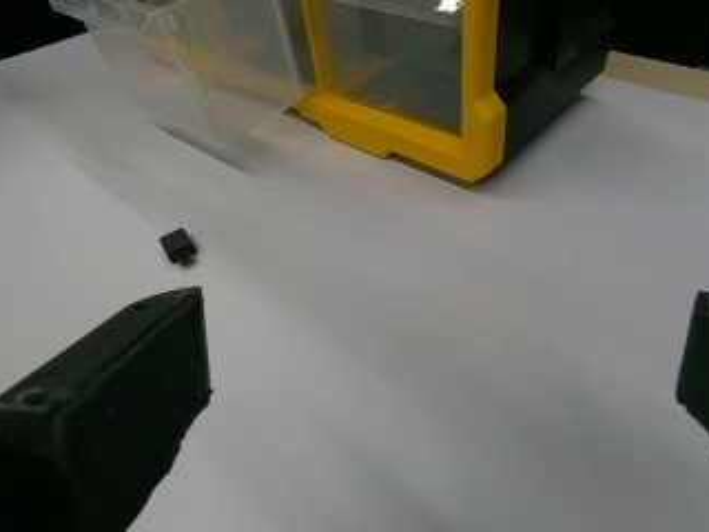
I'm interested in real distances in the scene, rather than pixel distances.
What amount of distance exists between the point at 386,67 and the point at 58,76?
0.377m

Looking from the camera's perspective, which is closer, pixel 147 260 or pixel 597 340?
pixel 597 340

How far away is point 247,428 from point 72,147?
294 millimetres

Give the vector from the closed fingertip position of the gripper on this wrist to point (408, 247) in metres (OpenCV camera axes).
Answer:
(0.010, -0.016, 0.135)

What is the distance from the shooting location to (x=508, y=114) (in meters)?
0.242

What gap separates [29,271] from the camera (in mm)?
280

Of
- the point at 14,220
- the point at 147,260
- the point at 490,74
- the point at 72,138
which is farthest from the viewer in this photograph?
the point at 72,138

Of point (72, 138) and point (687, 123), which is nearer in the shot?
point (687, 123)

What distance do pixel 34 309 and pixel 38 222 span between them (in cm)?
8.0

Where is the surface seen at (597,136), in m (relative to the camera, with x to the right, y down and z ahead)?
(0.154, -0.082, 0.292)

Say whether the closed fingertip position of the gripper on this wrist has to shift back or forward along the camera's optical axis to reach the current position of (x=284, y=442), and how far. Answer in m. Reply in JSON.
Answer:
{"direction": "forward", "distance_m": 0.073}

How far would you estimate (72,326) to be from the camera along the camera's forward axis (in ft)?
0.803

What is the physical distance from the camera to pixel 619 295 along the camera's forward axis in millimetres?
204

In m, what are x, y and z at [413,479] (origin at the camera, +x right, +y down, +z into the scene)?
(0.021, 0.074, 0.166)

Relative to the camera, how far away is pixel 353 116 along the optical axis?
11.97 inches

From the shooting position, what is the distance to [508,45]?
0.234 metres

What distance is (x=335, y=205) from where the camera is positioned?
280mm

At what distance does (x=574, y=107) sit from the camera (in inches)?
12.61

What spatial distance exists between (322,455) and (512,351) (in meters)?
0.086

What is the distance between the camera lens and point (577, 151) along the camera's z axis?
28.3 centimetres

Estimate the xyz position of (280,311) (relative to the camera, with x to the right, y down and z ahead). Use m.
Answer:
(-0.034, 0.021, 0.230)

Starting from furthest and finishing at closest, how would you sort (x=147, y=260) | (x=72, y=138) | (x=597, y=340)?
(x=72, y=138) > (x=147, y=260) > (x=597, y=340)

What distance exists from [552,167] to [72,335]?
0.271m

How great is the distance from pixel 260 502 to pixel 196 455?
3.3cm

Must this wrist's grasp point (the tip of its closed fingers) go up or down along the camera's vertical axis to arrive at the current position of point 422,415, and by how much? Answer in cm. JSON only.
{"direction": "down", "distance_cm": 5.0}

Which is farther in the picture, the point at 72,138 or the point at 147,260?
the point at 72,138

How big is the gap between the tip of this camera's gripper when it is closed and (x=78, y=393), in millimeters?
73
